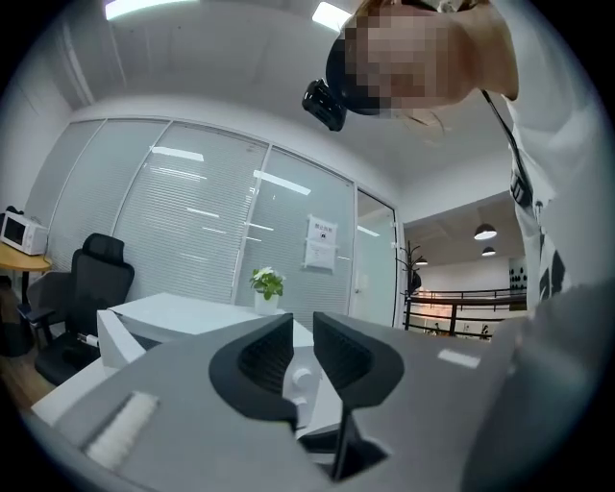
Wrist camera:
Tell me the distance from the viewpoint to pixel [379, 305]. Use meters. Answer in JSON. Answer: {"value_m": 1.68}
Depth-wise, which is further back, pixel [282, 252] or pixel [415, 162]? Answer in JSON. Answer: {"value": "pixel [415, 162]"}
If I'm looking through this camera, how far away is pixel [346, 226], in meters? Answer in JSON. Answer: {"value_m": 1.55}
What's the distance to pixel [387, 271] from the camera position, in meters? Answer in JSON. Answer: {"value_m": 1.84}
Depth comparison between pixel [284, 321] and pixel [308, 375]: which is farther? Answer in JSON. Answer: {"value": "pixel [308, 375]"}
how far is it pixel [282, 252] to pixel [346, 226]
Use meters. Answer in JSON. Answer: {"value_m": 0.79}
